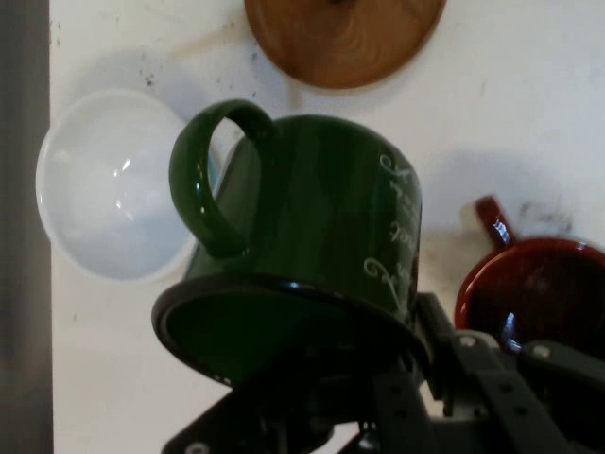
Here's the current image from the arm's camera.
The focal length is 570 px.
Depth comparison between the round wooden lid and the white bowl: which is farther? the white bowl
